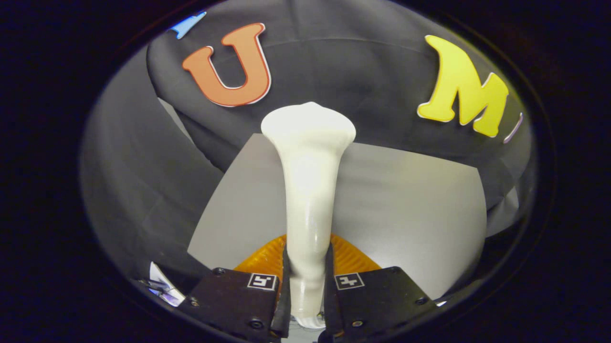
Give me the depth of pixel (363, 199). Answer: around 18.8 cm
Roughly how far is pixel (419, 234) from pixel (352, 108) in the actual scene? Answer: around 35.5 cm
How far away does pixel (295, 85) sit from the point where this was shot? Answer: around 32.6 cm
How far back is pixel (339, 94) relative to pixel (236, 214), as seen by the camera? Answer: around 13.9 cm
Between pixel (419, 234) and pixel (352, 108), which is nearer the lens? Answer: pixel (419, 234)
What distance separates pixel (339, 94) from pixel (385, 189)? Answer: around 28.7 cm
